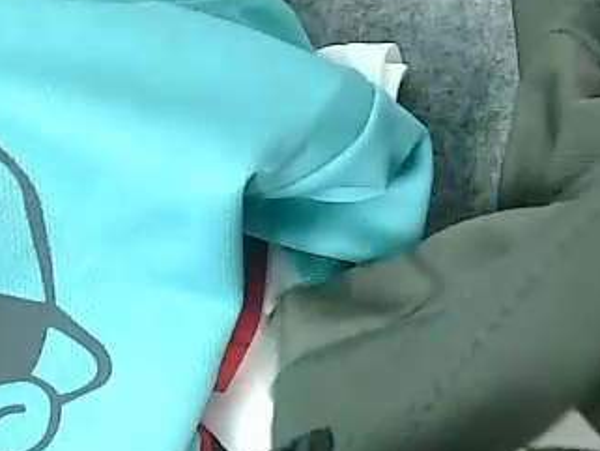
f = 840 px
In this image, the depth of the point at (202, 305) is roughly 8.2 inches.
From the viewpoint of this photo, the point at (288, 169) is 7.6 inches away.
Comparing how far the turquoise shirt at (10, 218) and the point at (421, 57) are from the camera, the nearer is the turquoise shirt at (10, 218).
